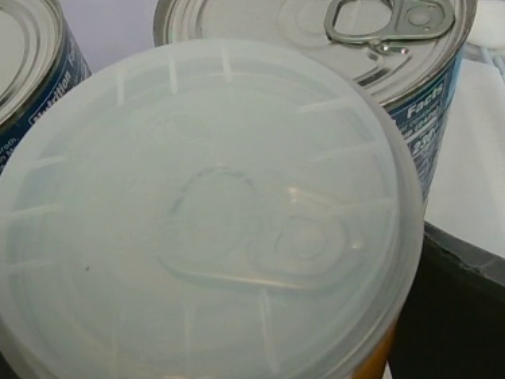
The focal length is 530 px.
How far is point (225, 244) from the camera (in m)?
0.077
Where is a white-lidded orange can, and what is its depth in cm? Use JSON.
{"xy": [199, 232], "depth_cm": 7.9}
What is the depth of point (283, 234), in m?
0.077
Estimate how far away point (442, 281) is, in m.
0.094
